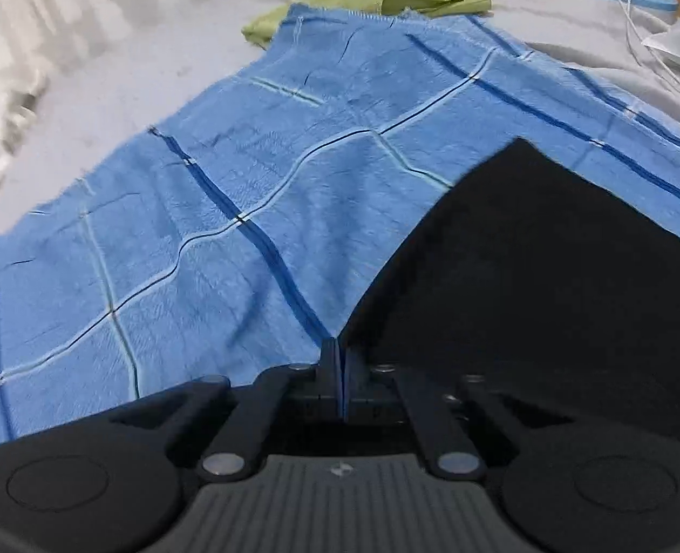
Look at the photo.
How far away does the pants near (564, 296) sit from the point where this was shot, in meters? Measured from the camera, the pants near (564, 296) is 0.14m away.
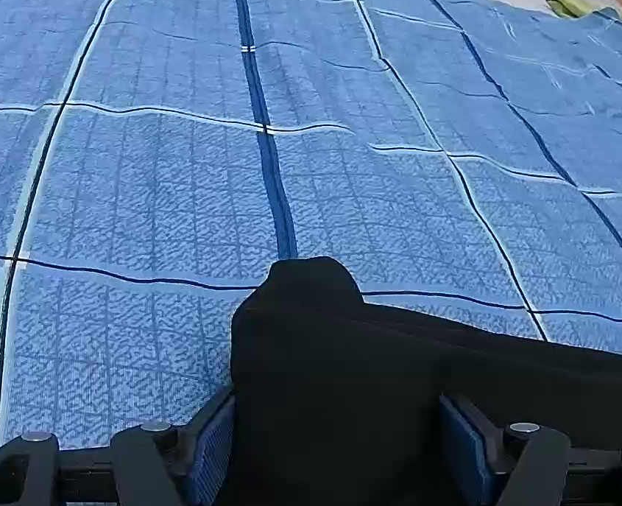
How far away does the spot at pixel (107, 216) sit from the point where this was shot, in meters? Measured from the camera, the spot at pixel (107, 216) is 0.20m away.
